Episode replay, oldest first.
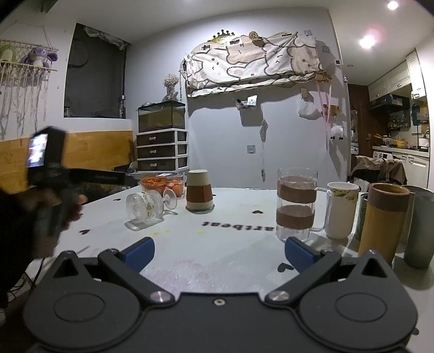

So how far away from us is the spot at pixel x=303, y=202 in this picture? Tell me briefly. Close to 324 mm.
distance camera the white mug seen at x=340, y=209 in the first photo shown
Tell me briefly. The depth is 310 mm.
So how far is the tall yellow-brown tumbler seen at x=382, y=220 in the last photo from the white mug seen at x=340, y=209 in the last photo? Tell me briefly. I get 100 mm.
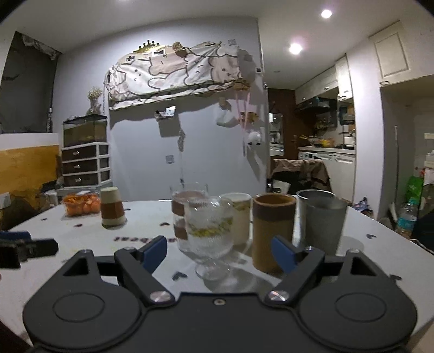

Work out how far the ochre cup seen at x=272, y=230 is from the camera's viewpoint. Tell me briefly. Maybe 291 mm.
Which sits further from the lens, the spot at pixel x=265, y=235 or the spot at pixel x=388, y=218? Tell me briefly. The spot at pixel x=388, y=218.
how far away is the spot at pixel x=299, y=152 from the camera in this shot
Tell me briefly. 3210 mm or so.
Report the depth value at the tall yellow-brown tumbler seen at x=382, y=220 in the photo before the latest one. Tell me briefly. About 211 mm.
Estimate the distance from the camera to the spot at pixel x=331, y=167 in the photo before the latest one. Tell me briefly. 1174 mm or so.
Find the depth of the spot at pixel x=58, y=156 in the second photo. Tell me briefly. 1279 mm from the camera.
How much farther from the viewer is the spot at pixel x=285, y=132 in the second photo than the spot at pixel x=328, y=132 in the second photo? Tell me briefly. Roughly 469 mm farther from the camera.
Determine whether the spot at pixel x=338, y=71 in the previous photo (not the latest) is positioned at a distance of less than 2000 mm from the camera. Yes
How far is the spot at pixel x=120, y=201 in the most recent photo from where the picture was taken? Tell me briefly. 539 mm.
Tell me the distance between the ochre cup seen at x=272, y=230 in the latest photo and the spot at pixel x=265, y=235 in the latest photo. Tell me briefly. roughly 14 mm
